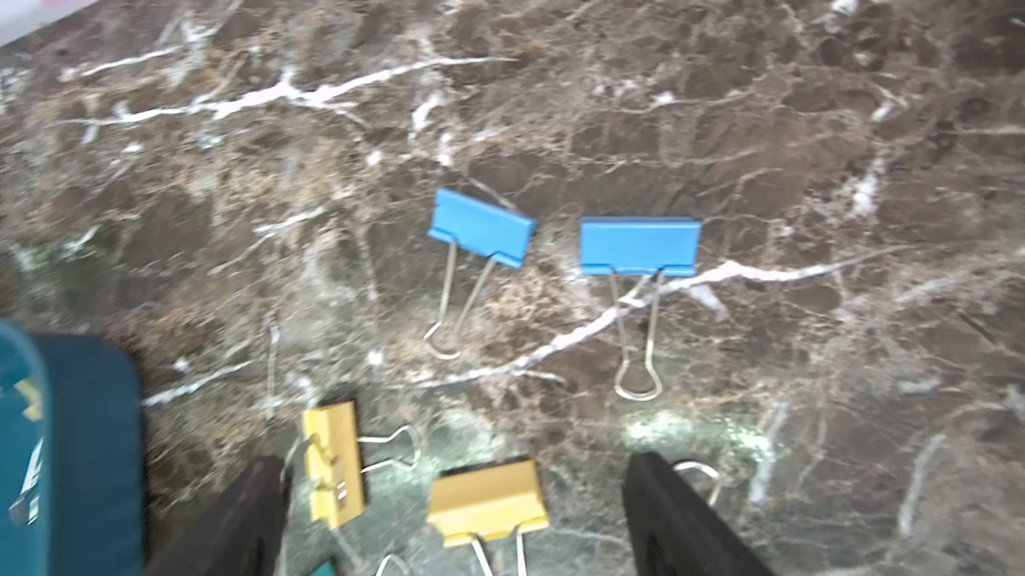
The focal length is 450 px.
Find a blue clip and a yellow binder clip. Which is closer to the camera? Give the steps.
Blue clip: at (474, 225), depth ≈ 23.4 cm
Yellow binder clip: at (486, 505), depth ≈ 20.2 cm
Compare the depths: 20.2 < 23.4
Answer: yellow binder clip
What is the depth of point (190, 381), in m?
0.271
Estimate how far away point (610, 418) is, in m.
0.216
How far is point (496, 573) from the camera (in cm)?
21.6
